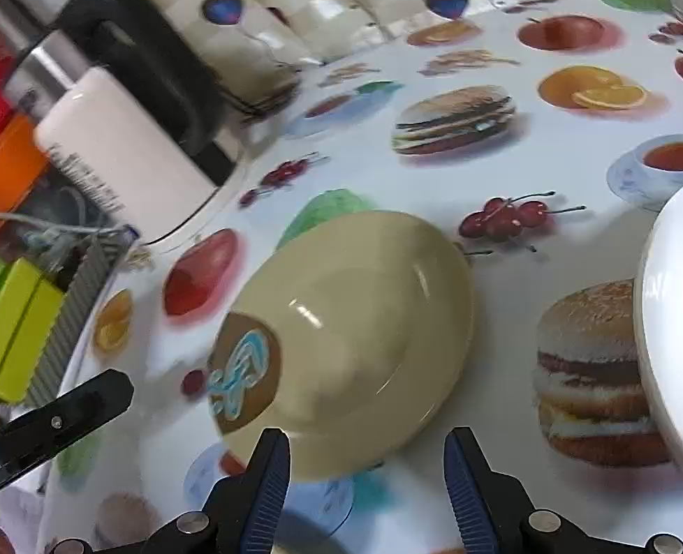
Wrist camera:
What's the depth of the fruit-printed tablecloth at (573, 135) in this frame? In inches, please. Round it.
9 in.

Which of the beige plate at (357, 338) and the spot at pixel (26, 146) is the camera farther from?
The spot at pixel (26, 146).

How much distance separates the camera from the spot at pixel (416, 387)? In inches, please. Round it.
7 in.

